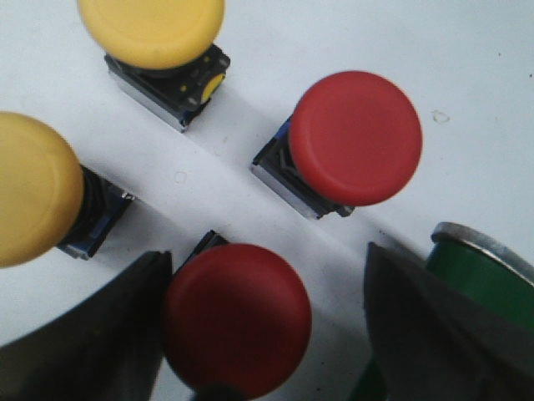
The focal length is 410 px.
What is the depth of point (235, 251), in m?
0.106
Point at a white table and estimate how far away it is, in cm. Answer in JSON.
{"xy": [467, 50], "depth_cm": 20.9}
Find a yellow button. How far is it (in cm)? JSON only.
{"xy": [29, 196], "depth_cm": 9.8}
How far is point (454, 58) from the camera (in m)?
0.207
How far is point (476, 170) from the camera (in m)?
0.202
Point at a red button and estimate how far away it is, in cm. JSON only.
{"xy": [235, 316], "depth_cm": 10.2}
